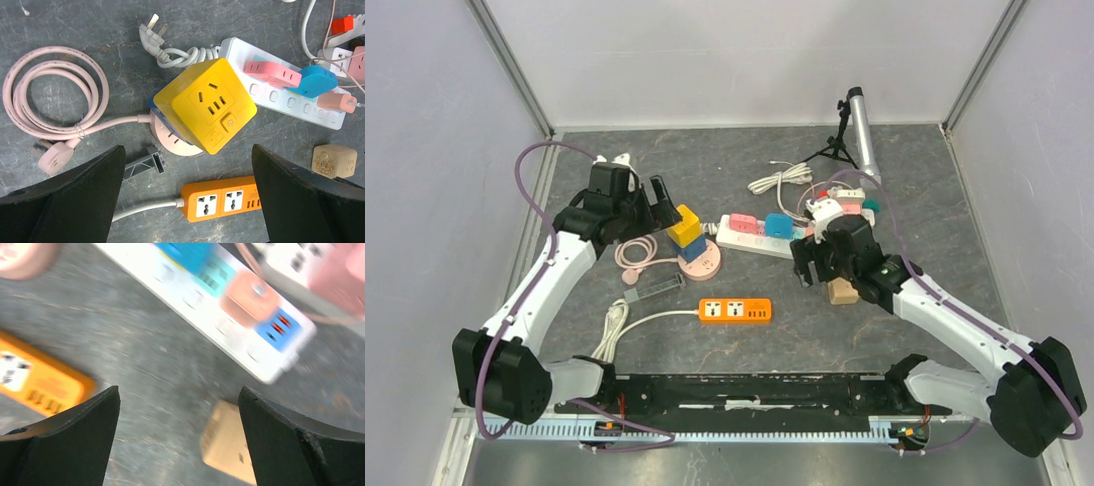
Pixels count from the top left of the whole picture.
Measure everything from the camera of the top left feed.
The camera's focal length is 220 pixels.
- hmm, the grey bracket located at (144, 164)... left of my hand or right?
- Looks like left.
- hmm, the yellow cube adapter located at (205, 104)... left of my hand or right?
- Looks like right.
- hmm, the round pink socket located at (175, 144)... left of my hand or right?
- Looks like left.
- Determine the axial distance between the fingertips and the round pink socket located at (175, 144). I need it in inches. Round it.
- Estimated 3 inches.
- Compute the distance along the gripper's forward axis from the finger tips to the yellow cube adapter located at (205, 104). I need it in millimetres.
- 39 millimetres or so.
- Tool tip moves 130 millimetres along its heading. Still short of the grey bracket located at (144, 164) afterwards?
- No.
